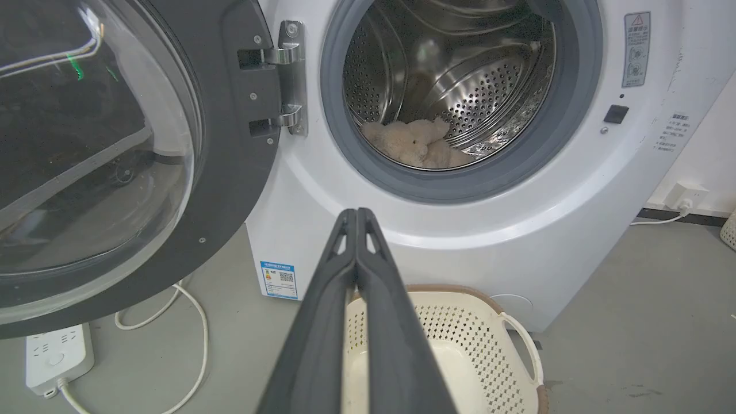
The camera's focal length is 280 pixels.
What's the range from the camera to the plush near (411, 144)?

The distance from the camera to the plush near (411, 144) is 56.1 centimetres.

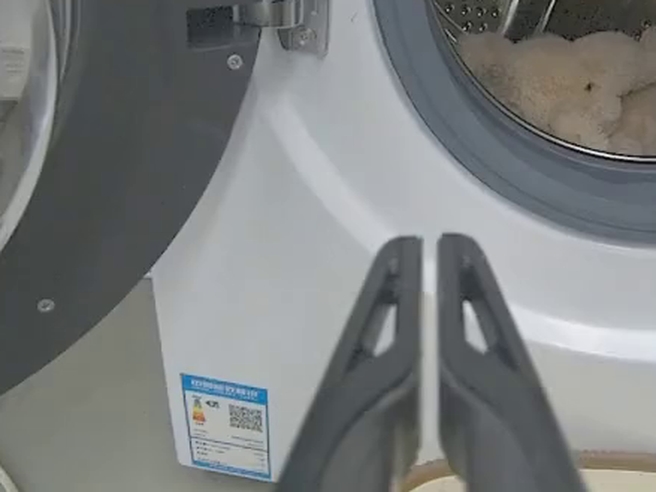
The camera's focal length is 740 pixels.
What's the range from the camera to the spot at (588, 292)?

The distance from the camera to the spot at (588, 292) is 45.7 centimetres.

